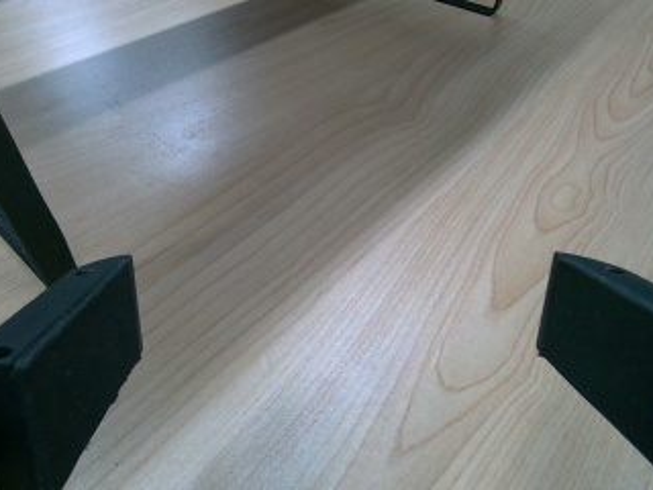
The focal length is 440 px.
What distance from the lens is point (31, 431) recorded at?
48mm

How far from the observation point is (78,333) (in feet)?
0.19

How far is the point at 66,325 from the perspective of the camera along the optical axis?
0.183 feet

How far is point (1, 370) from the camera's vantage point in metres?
0.05

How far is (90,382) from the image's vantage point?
0.201 ft
